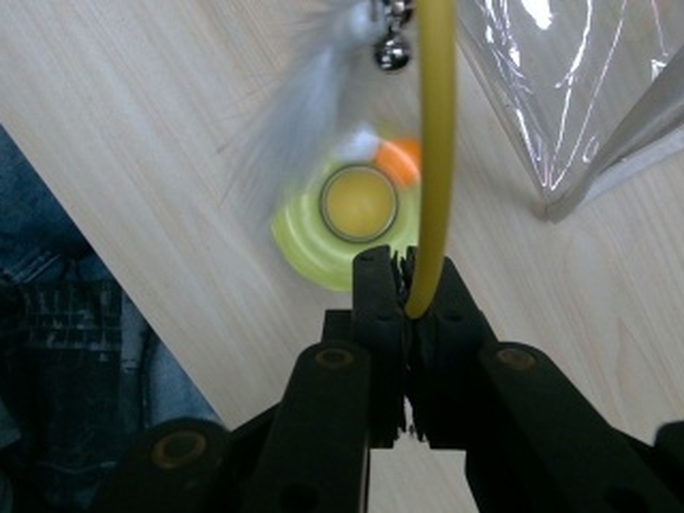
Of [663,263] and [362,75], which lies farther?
[663,263]

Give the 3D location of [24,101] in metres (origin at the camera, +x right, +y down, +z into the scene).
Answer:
(-0.177, -0.087, 0.264)

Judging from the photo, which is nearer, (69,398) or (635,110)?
(635,110)

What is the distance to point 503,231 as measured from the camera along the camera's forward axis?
28.3 centimetres

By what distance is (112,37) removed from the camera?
257 millimetres

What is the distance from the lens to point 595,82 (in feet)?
0.865

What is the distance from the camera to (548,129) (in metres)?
0.269

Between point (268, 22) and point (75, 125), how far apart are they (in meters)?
0.123

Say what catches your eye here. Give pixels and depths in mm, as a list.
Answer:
- blurred grey-white feather (291, 129): 268 mm

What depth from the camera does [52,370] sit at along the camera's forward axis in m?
0.302

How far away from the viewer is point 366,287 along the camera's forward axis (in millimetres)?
94

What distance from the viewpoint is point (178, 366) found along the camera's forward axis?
1.040 ft

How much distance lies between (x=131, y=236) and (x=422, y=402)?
0.246 meters

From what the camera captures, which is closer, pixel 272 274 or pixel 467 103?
pixel 467 103

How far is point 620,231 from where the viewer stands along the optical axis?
0.283m

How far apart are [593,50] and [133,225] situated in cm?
28.7

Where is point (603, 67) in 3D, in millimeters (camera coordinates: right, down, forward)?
(152, -109, 262)

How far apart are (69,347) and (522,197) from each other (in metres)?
0.300
